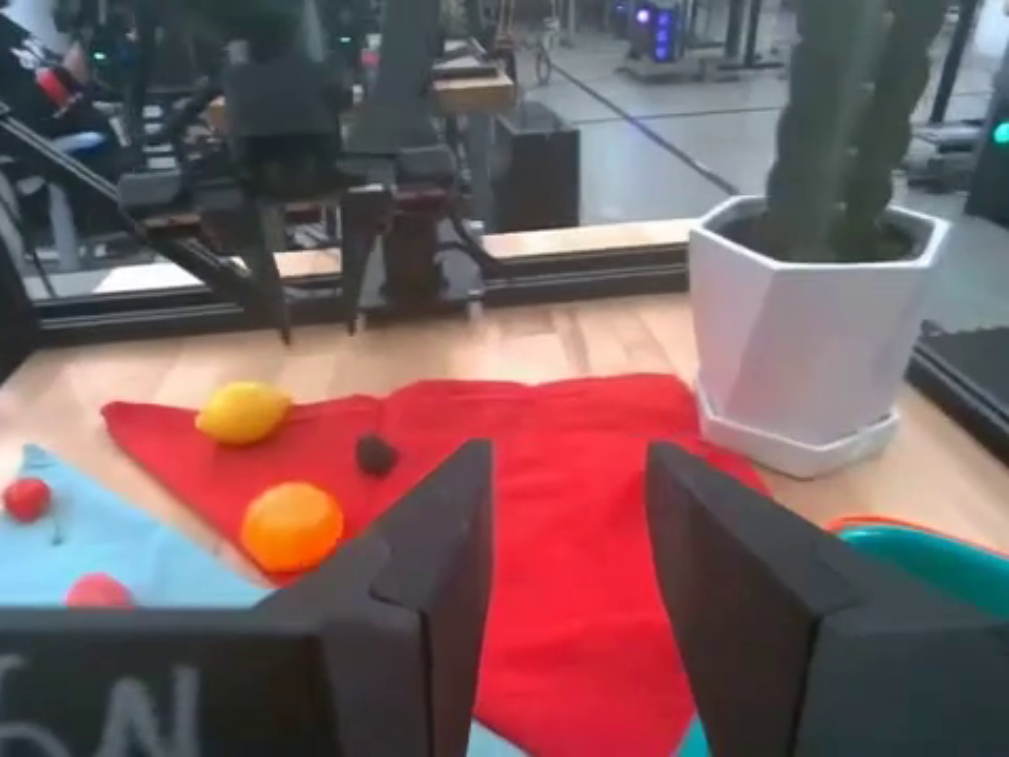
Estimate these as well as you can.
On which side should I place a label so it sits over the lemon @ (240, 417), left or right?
left

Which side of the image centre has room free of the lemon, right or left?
right

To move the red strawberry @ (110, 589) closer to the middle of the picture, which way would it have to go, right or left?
right

